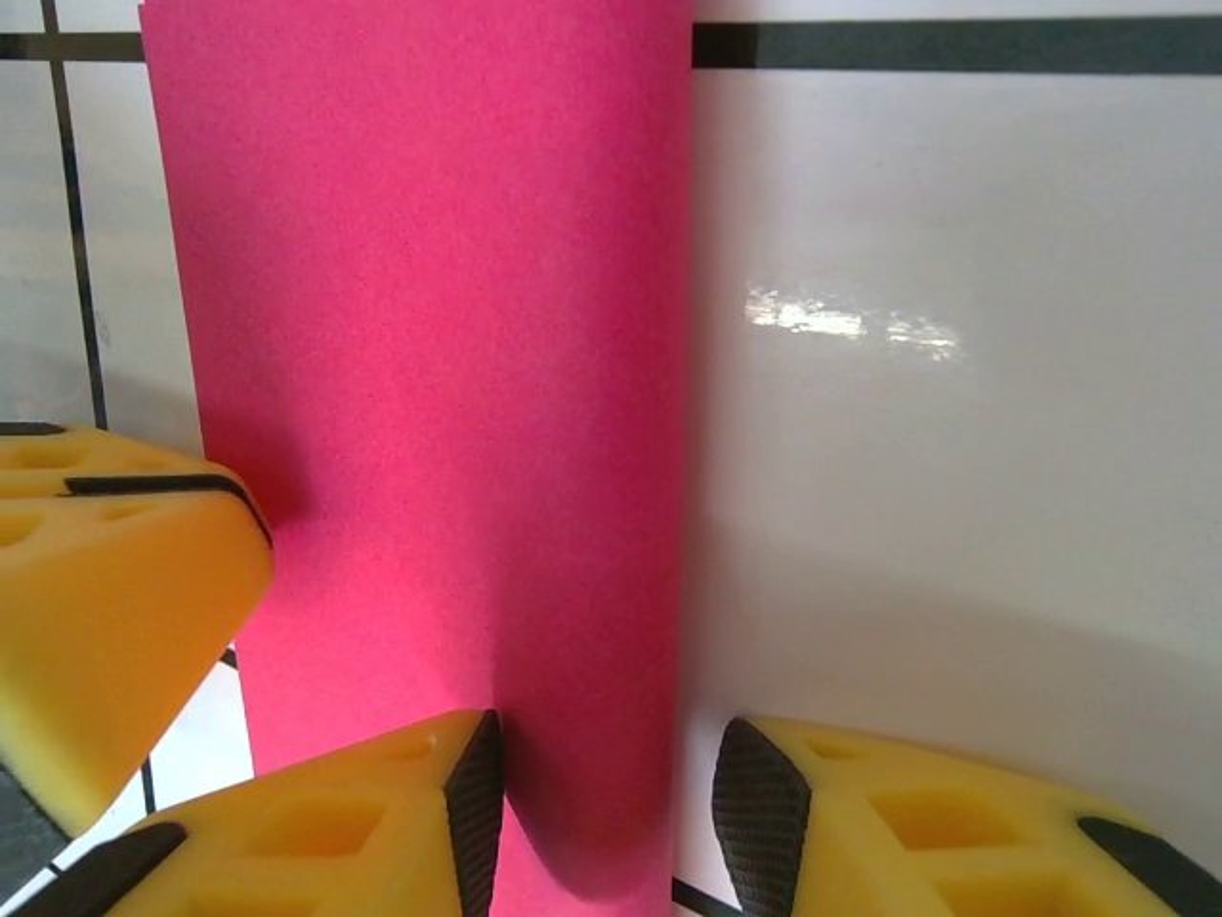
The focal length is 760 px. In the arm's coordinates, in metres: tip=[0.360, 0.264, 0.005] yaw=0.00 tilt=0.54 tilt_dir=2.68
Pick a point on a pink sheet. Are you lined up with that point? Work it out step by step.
Pink sheet: at (430, 191)
Going straight down, the gripper lands at: (627, 745)
Gap right in the image ~ -0.018 m
Gap up in the image ~ 0.066 m
Image right, in the arm's axes = (cos(yaw), sin(yaw)) = (cos(0.00), sin(0.00)) = (1.000, 0.000)
Image up, in the arm's axes = (-sin(yaw), cos(yaw)) = (0.000, 1.000)
Move = gap right * image right + gap up * image up = -0.018 * (1.000, 0.000) + 0.066 * (0.000, 1.000) = (-0.018, 0.066) m
Target = tip + move = (0.360, 0.264) + (-0.018, 0.066) = (0.342, 0.330) m
Length of the move = sqrt((-0.018)**2 + 0.066**2) = 0.068 m
Lined up (within 0.02 m)? 0.068 >= 0.02, so no
